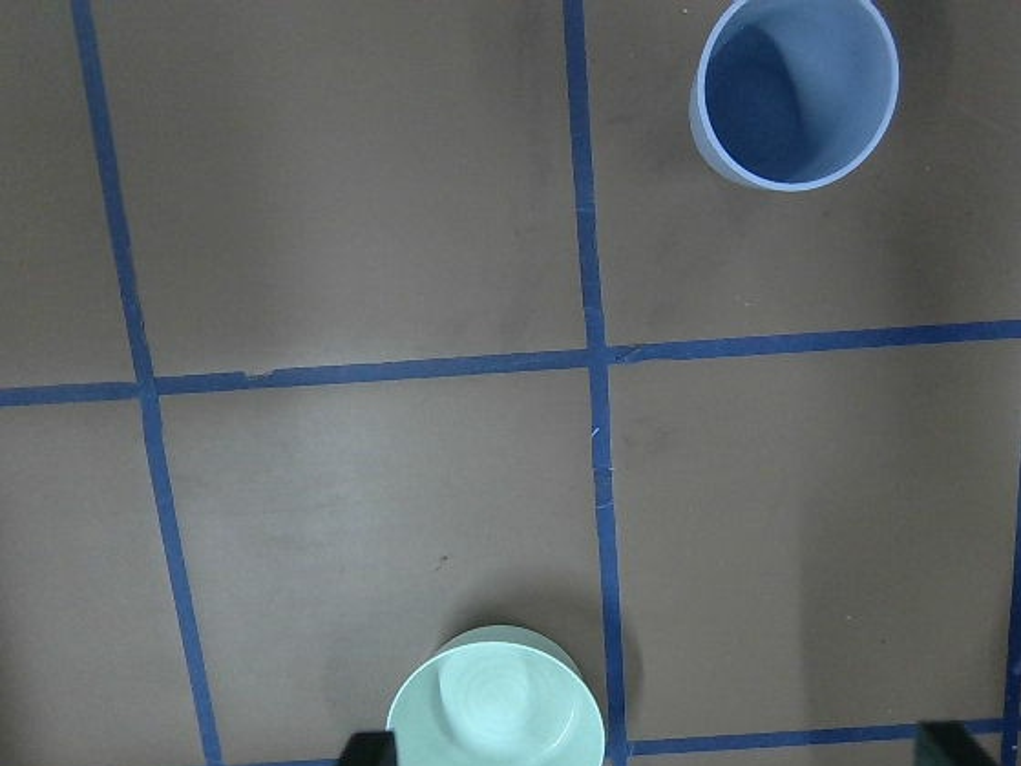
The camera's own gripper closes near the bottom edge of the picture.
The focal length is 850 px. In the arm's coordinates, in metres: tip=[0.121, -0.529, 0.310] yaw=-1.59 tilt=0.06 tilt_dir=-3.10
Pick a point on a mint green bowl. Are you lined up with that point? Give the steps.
Mint green bowl: at (497, 726)
Going straight down, the gripper lands at: (609, 448)
Error right in the picture ~ -0.069 m
Error up in the picture ~ -0.168 m
Picture right, in the arm's axes = (cos(yaw), sin(yaw)) = (cos(-1.59), sin(-1.59)) = (-0.019, -1.000)
Picture up, in the arm's axes = (-sin(yaw), cos(yaw)) = (1.000, -0.019)
Move = error right * picture right + error up * picture up = -0.069 * (-0.019, -1.000) + (-0.168) * (1.000, -0.019) = (-0.167, 0.072) m
Goal = tip + move = (0.121, -0.529) + (-0.167, 0.072) = (-0.046, -0.457) m
Distance to move = sqrt((-0.167)**2 + 0.072**2) = 0.182 m
Lined up (within 0.02 m)? 0.182 >= 0.02, so no
